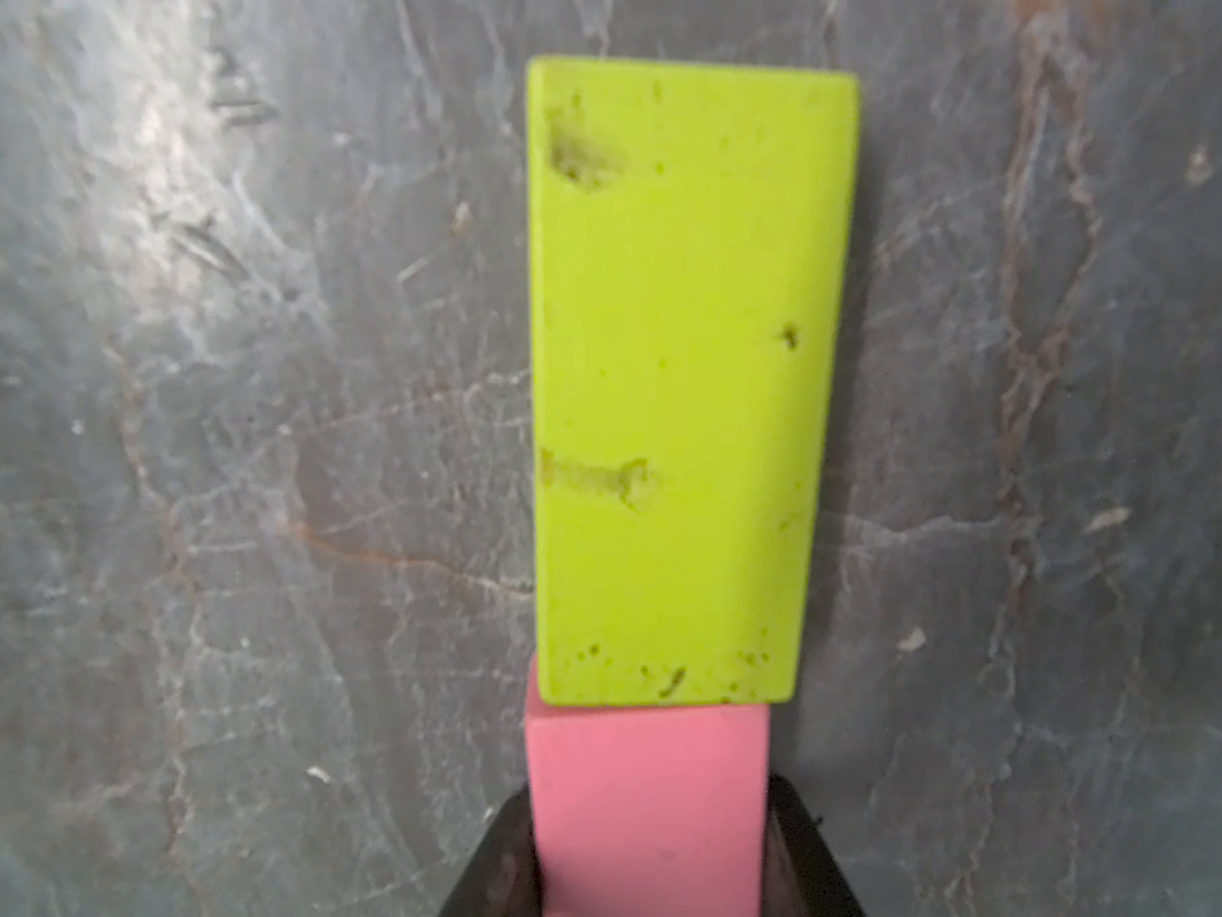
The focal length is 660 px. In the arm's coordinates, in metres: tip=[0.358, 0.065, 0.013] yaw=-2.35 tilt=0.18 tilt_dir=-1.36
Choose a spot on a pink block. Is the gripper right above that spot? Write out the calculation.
Pink block: at (648, 915)
Where the gripper would land: (646, 843)
Gap right in the image ≈ -0.001 m
Gap up in the image ≈ 0.000 m
Image right, in the arm's axes = (cos(yaw), sin(yaw)) = (cos(-2.35), sin(-2.35)) = (-0.703, -0.711)
Image up, in the arm's axes = (-sin(yaw), cos(yaw)) = (0.711, -0.703)
Move = gap right * image right + gap up * image up = -0.001 * (-0.703, -0.711) + 0.000 * (0.711, -0.703) = (0.001, 0.001) m
Goal = tip + move = (0.358, 0.065) + (0.001, 0.001) = (0.359, 0.066) m
Length of the move = sqrt(0.001^2 + 0.001^2) = 0.001 m
Lined up (within 0.02 m)? 0.001 < 0.02, so yes
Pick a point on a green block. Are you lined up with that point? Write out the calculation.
Green block: at (684, 379)
Where the gripper would land: (646, 843)
Gap right in the image ≈ 0.001 m
Gap up in the image ≈ 0.066 m
Image right, in the arm's axes = (cos(yaw), sin(yaw)) = (cos(-2.35), sin(-2.35)) = (-0.703, -0.711)
Image up, in the arm's axes = (-sin(yaw), cos(yaw)) = (0.711, -0.703)
Move = gap right * image right + gap up * image up = 0.001 * (-0.703, -0.711) + 0.066 * (0.711, -0.703) = (0.046, -0.047) m
Goal = tip + move = (0.358, 0.065) + (0.046, -0.047) = (0.404, 0.018) m
Length of the move = sqrt(0.046^2 + (-0.047)^2) = 0.066 m
Lined up (within 0.02 m)? 0.066 >= 0.02, so no
